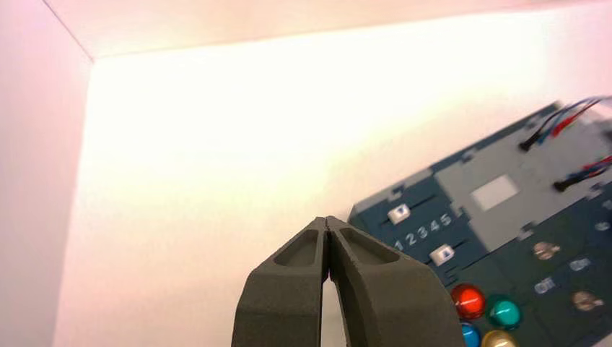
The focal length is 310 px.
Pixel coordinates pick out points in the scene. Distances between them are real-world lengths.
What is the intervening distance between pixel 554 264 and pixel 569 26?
0.522 m

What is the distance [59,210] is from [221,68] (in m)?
0.335

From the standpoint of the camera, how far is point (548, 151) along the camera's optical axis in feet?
1.236

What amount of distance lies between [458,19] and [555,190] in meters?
0.404

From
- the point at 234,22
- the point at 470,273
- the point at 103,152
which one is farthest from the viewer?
the point at 234,22

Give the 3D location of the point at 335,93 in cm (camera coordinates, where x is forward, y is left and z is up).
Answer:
(53.1, -5.2, 14.0)

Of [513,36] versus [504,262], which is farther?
[513,36]

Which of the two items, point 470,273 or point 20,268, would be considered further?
point 20,268

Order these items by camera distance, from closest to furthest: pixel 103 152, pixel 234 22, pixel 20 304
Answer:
1. pixel 20 304
2. pixel 103 152
3. pixel 234 22

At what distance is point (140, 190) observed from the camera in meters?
0.459

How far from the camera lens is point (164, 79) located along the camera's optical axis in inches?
21.69

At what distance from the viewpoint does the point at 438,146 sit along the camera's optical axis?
48.2cm

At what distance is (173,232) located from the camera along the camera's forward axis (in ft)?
1.412

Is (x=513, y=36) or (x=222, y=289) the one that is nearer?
(x=222, y=289)

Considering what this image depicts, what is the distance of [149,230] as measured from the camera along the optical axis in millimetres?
433

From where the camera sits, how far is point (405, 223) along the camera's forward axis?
343mm

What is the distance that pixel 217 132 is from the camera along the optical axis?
50.2cm

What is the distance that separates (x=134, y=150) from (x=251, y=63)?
0.814ft

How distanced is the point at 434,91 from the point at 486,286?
1.107 feet

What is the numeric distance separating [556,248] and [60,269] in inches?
24.15

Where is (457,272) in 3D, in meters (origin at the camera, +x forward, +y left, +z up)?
(0.321, -0.157, -0.099)

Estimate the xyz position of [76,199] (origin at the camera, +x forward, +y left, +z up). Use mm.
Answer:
(457, 338, -35)

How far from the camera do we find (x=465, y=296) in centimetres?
30.6
